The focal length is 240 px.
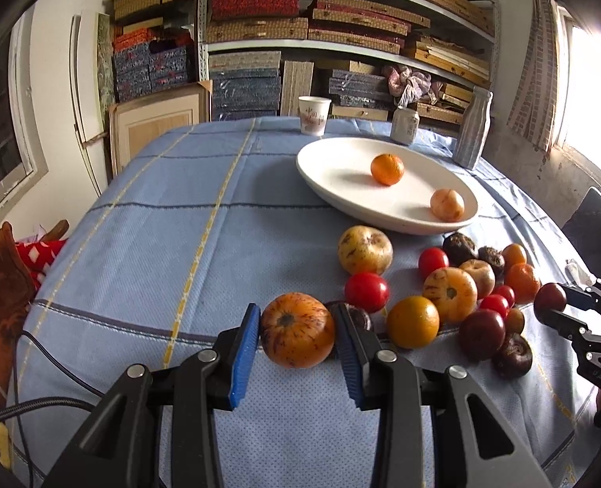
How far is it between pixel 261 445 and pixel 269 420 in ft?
0.055

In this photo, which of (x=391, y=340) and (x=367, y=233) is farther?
(x=367, y=233)

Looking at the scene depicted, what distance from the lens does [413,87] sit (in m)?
1.054

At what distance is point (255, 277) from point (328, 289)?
6.0 cm

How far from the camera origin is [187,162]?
0.366m

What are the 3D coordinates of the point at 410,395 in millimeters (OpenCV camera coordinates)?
(31, 43, 54)

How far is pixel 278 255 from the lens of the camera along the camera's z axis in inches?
8.50

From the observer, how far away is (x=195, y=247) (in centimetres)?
21.6

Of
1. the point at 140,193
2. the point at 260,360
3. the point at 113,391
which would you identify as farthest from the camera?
the point at 140,193

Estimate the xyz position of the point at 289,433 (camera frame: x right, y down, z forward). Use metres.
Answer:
(-0.005, 0.107, 0.106)

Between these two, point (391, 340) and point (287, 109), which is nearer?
point (391, 340)

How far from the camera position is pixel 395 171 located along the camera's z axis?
29.4 cm

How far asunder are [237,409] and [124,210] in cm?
27.2

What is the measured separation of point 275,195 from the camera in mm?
292

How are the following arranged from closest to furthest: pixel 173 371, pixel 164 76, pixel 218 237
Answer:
pixel 173 371, pixel 218 237, pixel 164 76

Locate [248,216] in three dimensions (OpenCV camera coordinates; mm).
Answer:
(-57, -30, 257)

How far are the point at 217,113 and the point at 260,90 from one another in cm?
27.2

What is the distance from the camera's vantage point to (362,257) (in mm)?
178

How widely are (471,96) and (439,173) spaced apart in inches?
57.36

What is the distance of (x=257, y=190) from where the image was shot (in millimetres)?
299

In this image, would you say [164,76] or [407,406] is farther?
[164,76]

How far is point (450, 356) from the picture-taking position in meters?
0.143

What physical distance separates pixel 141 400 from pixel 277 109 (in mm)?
1424
